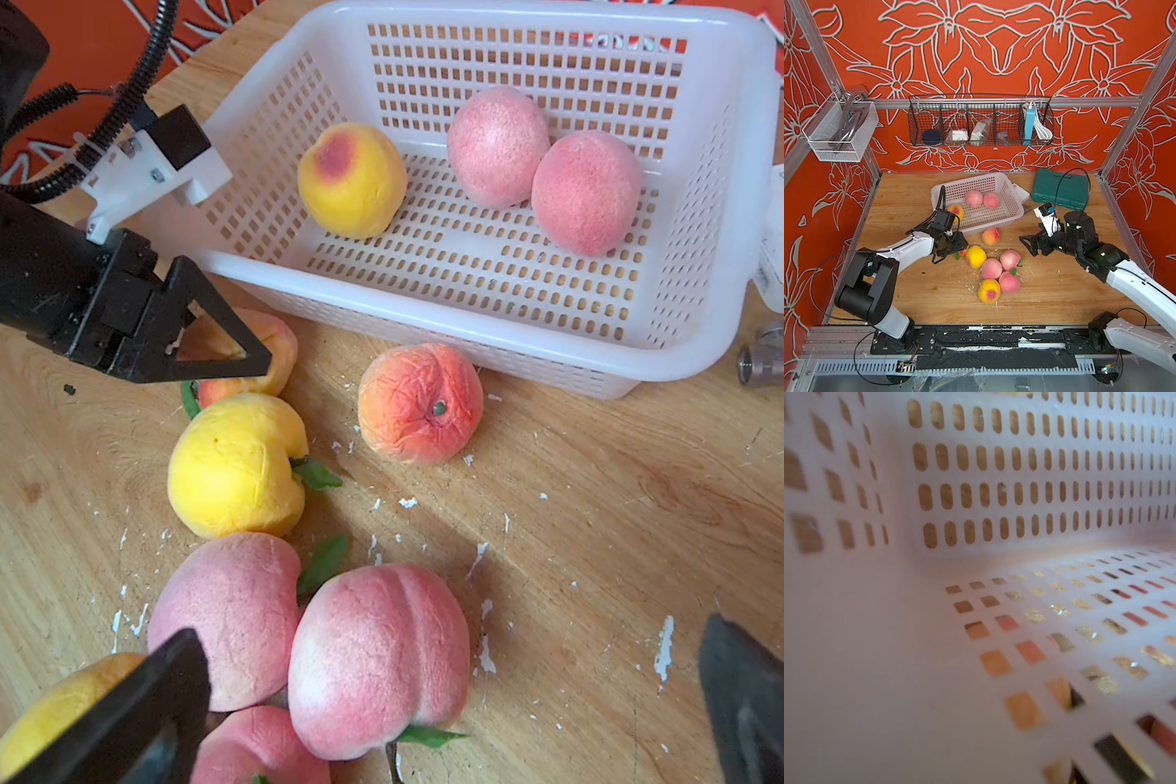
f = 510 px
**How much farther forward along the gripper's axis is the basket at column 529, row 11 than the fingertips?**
37.4 centimetres

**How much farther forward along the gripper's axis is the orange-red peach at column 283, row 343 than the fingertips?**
25.6 centimetres

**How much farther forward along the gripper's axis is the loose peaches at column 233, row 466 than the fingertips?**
15.5 centimetres

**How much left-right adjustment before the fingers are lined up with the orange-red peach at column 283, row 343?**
left 12.1 centimetres

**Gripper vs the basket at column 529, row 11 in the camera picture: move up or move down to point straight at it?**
up

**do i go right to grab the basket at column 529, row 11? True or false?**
true

